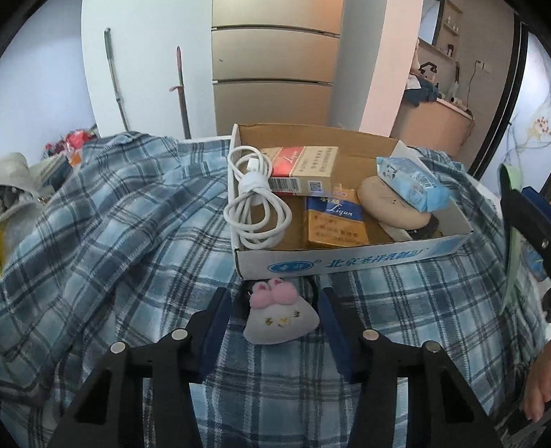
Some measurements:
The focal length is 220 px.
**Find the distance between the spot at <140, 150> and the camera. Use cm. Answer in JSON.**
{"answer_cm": 25}

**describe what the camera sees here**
Black gripper fingers reach toward a small pale pink object on a blue plaid cloth, in front of an open box holding a white cable, small packages and a tan rounded item.

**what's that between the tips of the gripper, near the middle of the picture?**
a small pale pink object with a darker pink bow-like top

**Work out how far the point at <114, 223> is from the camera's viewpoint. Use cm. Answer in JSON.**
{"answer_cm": 16}

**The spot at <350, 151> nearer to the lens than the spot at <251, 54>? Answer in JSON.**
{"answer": true}

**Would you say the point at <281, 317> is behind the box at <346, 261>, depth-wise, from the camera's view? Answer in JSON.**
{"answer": false}

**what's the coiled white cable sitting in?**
an open cardboard box

